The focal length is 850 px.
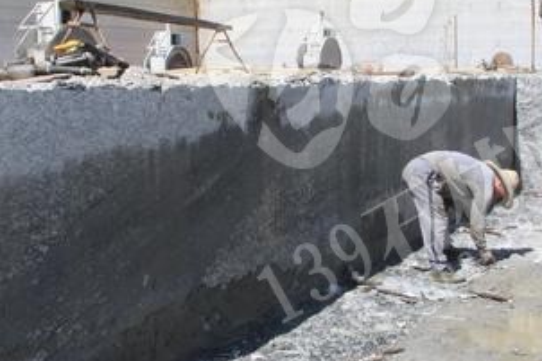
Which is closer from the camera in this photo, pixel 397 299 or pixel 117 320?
pixel 117 320

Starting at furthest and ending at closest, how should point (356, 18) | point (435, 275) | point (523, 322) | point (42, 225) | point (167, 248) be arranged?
point (356, 18) → point (435, 275) → point (523, 322) → point (167, 248) → point (42, 225)

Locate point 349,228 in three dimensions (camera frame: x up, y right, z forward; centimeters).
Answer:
(-27, 44, 476)

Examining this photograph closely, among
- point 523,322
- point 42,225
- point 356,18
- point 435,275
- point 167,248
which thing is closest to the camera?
point 42,225

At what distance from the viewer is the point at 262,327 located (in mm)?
3968

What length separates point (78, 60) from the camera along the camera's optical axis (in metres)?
3.72

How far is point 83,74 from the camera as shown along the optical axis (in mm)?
3176

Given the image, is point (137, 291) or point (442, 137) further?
point (442, 137)

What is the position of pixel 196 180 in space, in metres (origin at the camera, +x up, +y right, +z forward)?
(0.00, -0.30, 3.44)

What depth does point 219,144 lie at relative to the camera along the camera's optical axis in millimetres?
3533

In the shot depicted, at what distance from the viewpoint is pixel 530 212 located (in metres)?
6.66

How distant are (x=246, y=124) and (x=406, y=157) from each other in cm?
194

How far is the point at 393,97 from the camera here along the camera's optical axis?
16.6 feet

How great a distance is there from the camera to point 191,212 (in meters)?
3.43

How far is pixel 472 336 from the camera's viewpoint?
394 cm

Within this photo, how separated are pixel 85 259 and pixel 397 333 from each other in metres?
1.71

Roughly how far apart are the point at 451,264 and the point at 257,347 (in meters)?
1.86

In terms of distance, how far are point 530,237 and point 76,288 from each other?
12.7 ft

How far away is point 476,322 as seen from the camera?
4.15 meters

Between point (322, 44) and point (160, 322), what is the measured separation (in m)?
8.38

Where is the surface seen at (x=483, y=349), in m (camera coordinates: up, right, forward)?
(-0.77, 0.96, 3.77)

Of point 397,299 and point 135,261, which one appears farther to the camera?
point 397,299

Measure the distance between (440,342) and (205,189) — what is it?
52.2 inches
